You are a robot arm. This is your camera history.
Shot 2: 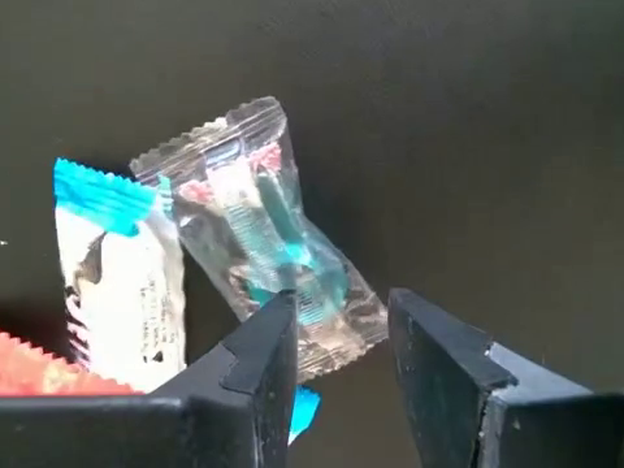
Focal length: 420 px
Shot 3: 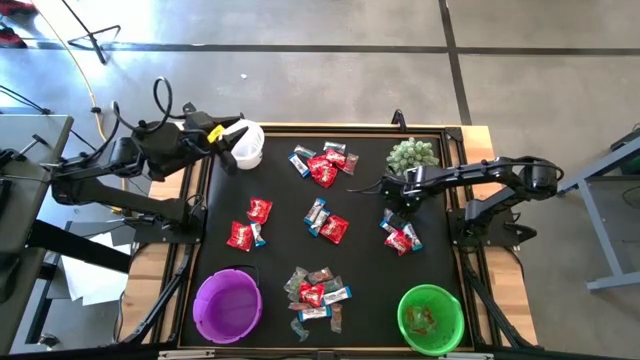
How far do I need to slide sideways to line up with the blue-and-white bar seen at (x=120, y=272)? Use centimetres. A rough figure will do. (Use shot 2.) 6 cm left
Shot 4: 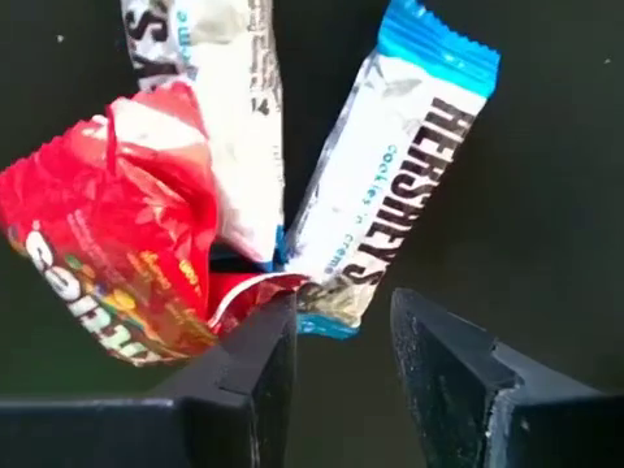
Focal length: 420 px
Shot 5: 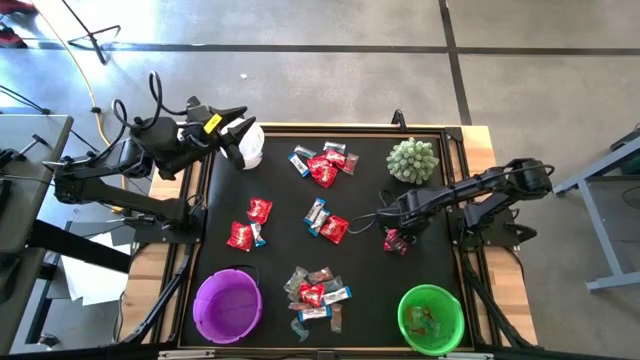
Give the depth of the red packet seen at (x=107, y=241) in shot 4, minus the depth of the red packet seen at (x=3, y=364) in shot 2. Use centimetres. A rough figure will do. -3 cm
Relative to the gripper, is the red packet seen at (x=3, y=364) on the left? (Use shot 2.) yep
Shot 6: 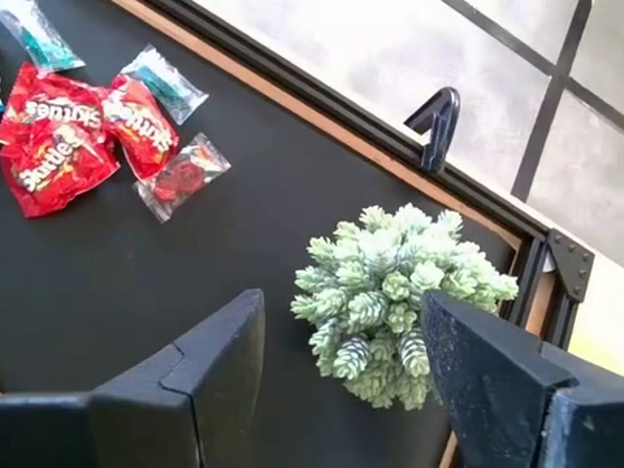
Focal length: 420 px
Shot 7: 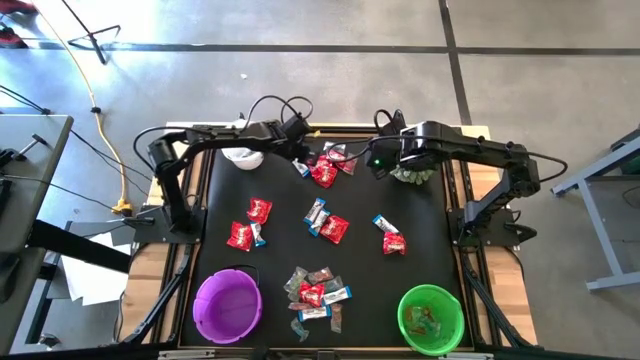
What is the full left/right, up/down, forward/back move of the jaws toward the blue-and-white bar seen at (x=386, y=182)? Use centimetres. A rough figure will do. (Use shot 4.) 1 cm right, 3 cm up and 0 cm back
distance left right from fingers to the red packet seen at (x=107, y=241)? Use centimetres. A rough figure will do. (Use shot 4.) 5 cm left
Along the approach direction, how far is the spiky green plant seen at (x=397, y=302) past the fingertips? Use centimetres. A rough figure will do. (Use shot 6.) approx. 14 cm
